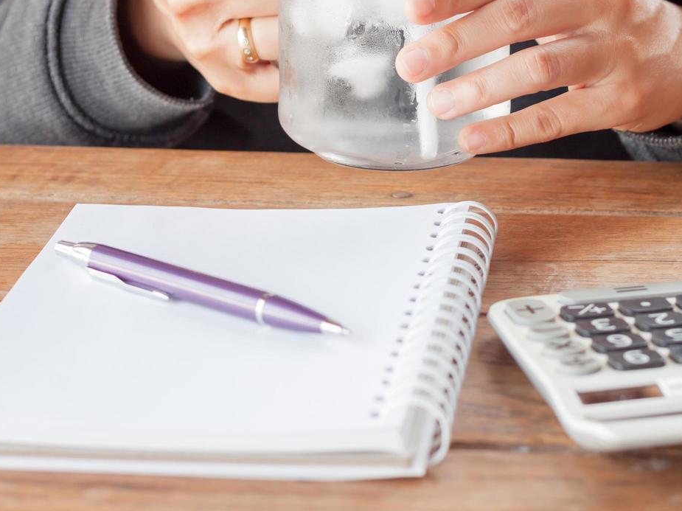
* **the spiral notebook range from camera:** 58.2 centimetres.
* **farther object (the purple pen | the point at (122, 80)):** The point at (122, 80).
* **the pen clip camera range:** 64.2 centimetres.
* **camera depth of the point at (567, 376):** 56.8 centimetres.
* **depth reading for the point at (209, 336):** 60.2 centimetres.
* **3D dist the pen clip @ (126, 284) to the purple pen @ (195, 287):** 3.7 centimetres.
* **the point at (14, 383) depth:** 56.9 centimetres.
